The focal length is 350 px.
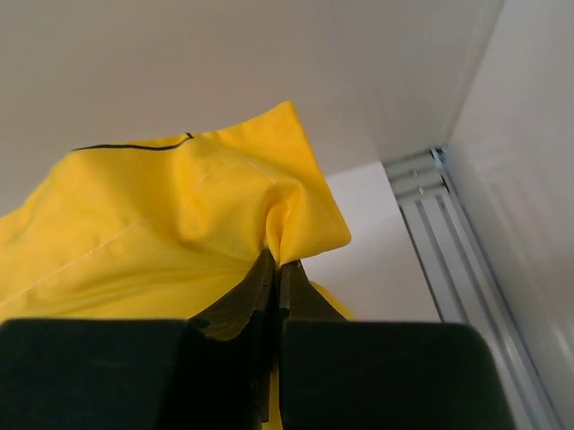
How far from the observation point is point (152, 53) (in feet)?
0.896

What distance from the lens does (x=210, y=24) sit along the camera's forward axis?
259 millimetres

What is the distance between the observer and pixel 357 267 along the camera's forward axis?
483 millimetres

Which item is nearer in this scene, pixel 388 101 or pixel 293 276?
pixel 293 276

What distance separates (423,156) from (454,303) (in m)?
0.217

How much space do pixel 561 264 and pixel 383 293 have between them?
0.652 feet

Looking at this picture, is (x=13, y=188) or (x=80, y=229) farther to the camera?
(x=13, y=188)

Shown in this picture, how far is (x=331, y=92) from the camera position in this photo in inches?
13.91

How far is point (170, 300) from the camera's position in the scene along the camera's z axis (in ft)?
0.446

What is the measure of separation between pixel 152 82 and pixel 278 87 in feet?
0.369

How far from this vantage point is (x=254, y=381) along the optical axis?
0.068 metres

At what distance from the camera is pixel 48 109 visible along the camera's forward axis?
30.5cm

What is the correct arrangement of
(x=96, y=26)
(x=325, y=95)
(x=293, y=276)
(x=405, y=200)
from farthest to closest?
(x=405, y=200), (x=325, y=95), (x=96, y=26), (x=293, y=276)

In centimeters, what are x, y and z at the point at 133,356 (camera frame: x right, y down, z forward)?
(-1.4, 1.3, 3.2)

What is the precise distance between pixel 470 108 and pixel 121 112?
391 mm

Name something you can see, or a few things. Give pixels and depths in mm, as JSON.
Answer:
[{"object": "aluminium rail", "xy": [431, 206], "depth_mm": 505}]

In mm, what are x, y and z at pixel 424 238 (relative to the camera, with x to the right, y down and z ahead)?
(191, 32, 485)

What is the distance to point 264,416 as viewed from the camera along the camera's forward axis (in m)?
0.089
